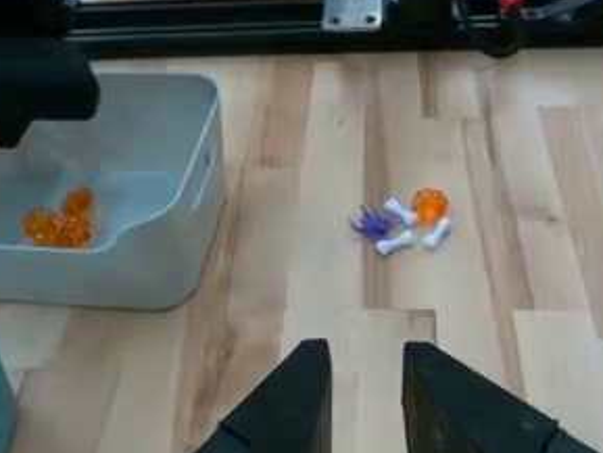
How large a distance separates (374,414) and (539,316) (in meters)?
0.113

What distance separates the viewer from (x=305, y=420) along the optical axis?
75 mm

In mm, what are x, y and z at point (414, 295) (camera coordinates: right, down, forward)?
(66, 41, 398)

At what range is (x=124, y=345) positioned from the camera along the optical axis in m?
0.389

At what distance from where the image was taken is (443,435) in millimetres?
81

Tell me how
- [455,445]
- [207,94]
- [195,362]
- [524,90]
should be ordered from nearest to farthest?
[455,445]
[195,362]
[207,94]
[524,90]

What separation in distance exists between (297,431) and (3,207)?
45.5cm

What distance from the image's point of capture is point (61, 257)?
0.371 meters

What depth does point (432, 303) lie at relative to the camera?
0.392 metres

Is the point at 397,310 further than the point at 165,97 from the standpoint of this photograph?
No

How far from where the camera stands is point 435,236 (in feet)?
1.390

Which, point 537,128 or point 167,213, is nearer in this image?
point 167,213

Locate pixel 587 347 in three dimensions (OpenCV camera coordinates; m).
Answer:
(0.155, 0.066, 0.363)

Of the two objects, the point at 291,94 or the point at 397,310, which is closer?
the point at 397,310

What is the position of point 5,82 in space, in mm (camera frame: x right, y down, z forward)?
(-140, -68, 322)

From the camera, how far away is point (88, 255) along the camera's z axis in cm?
36.5

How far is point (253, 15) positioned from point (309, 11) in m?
0.051

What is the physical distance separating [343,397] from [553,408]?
0.108 metres

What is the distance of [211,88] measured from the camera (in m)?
0.425

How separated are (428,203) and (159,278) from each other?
0.590ft

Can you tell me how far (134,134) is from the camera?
1.541ft

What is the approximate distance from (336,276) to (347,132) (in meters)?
0.142

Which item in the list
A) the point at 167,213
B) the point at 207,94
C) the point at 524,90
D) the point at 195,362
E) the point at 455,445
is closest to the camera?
the point at 455,445
